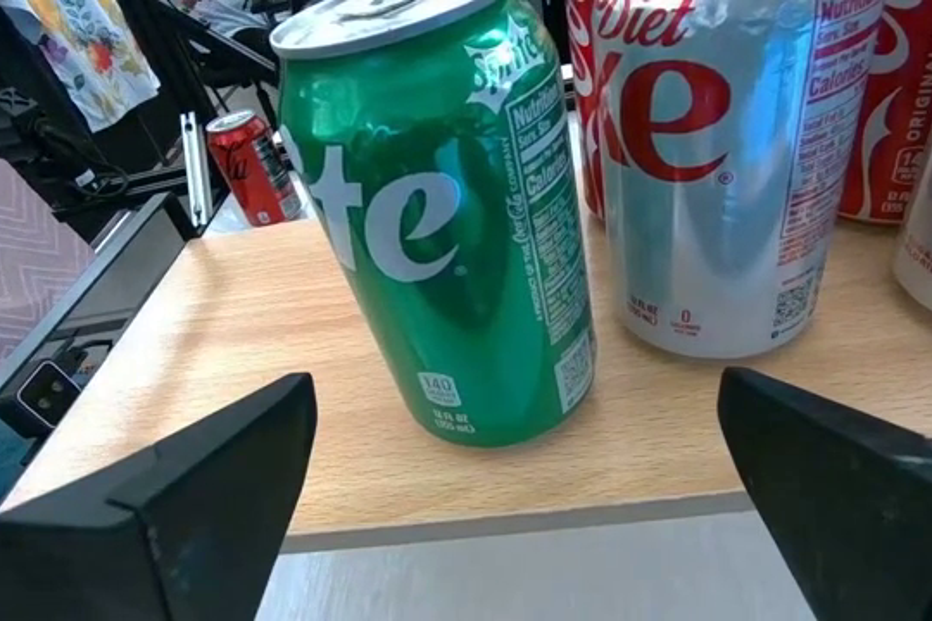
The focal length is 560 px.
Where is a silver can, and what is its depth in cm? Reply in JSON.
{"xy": [730, 76], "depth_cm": 12.4}
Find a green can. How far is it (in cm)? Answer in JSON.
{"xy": [423, 112], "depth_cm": 10.8}
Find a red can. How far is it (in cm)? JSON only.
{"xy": [900, 97], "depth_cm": 17.6}
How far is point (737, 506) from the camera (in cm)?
15.2
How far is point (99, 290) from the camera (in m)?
0.285
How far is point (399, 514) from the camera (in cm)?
16.4
